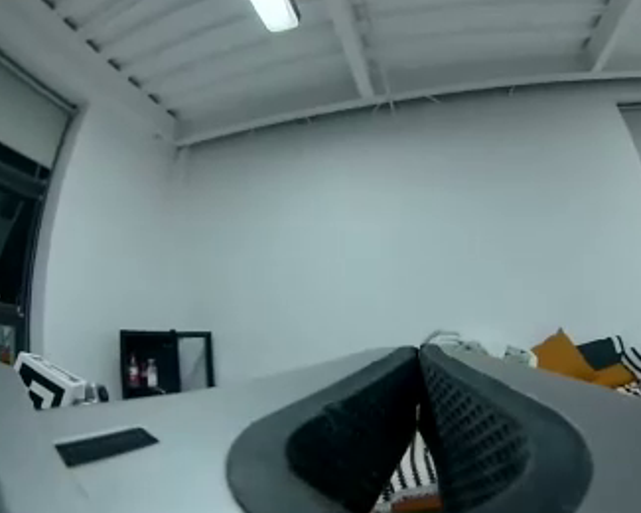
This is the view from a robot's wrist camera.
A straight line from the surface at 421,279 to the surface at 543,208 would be 110.1 cm long.
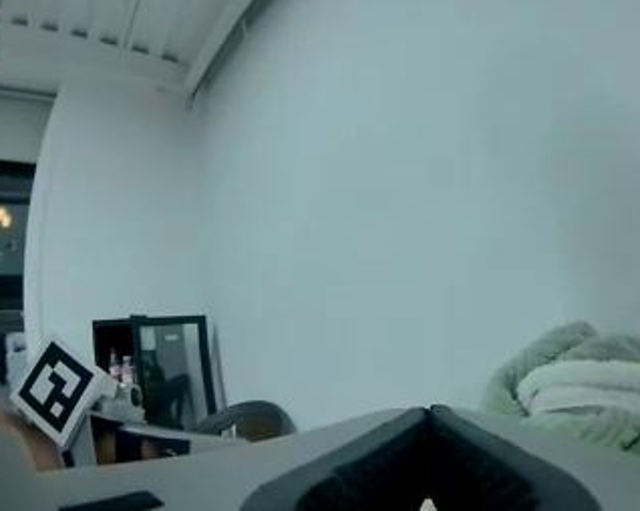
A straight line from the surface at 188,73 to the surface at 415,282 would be 280.3 cm long.
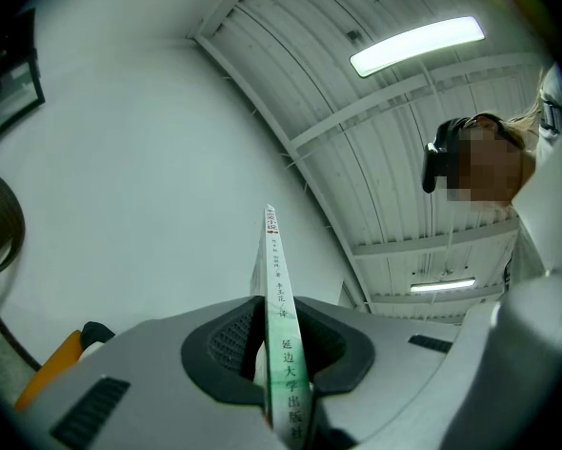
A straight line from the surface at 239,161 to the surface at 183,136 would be 55.3 cm long.
